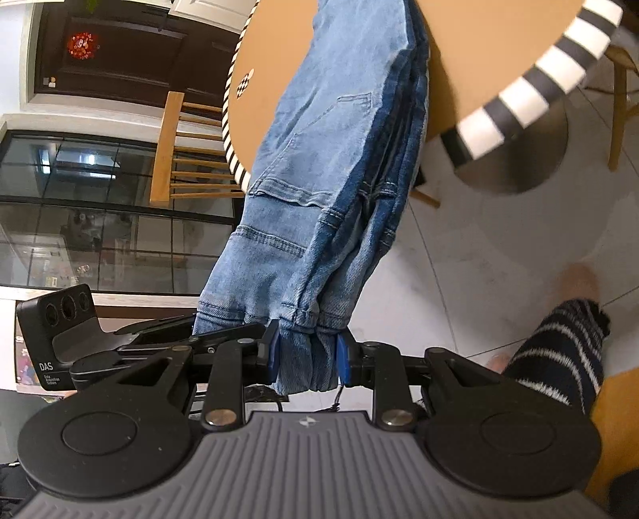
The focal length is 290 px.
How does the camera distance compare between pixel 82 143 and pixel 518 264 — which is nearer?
pixel 518 264

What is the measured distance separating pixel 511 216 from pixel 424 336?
0.479 m

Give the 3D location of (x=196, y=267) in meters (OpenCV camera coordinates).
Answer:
(-0.796, 0.014, 2.010)

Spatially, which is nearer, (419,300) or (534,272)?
(534,272)

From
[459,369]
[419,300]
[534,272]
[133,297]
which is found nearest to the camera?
[459,369]

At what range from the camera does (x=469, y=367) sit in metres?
0.079

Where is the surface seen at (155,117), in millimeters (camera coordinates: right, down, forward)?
(-1190, -1153, 1885)

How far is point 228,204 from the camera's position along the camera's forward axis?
7.509ft

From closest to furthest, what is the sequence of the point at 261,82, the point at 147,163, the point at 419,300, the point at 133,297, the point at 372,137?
1. the point at 372,137
2. the point at 261,82
3. the point at 419,300
4. the point at 133,297
5. the point at 147,163

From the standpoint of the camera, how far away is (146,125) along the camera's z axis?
183.7cm

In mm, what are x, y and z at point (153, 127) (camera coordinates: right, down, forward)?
(-1181, -1057, 1875)

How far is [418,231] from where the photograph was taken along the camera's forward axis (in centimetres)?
97.1

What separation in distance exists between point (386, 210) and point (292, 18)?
521mm

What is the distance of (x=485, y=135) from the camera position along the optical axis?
164mm

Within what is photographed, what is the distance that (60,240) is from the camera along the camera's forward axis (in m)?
1.421

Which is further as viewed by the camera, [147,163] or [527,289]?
[147,163]

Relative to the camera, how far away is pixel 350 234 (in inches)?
5.64

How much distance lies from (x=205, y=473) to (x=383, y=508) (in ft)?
0.105

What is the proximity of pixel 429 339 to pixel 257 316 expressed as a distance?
87.5cm

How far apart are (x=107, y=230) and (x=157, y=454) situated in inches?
82.97

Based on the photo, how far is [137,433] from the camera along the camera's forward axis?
0.048 meters

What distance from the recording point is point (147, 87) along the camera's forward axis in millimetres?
1703

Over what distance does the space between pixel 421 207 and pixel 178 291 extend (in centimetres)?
161.1
